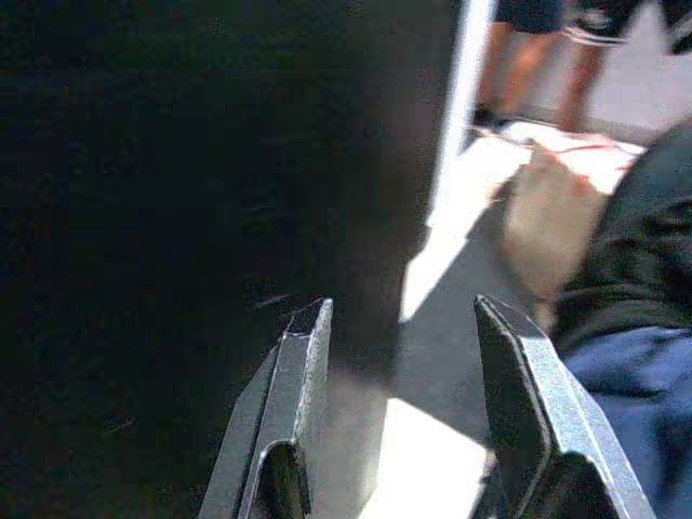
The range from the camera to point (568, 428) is 0.067 m.
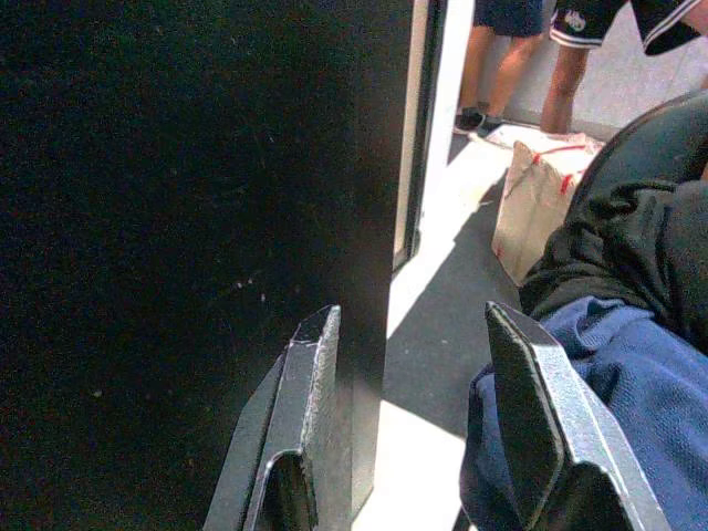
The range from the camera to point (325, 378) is 0.088 m.
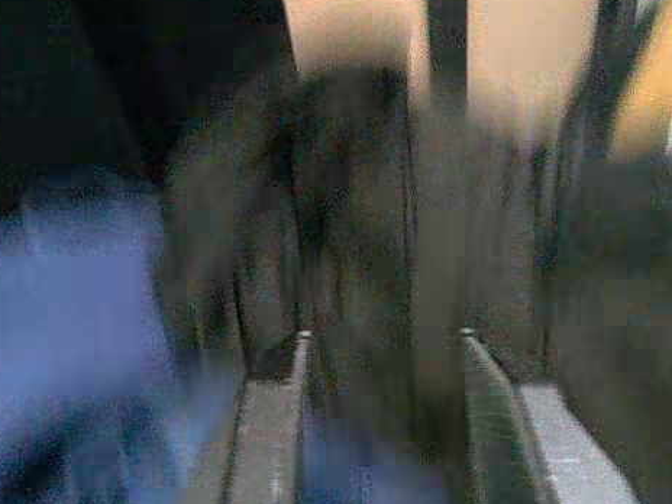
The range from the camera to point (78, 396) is 0.153 m.
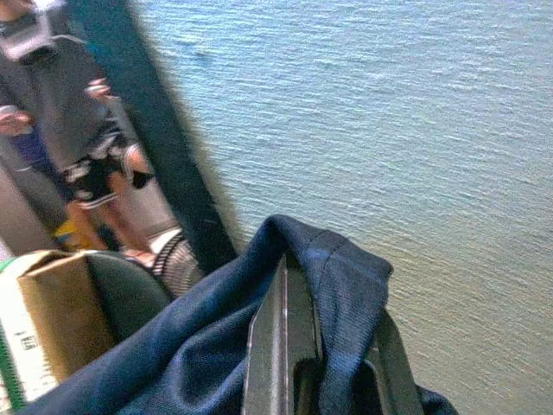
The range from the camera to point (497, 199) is 0.224 m.
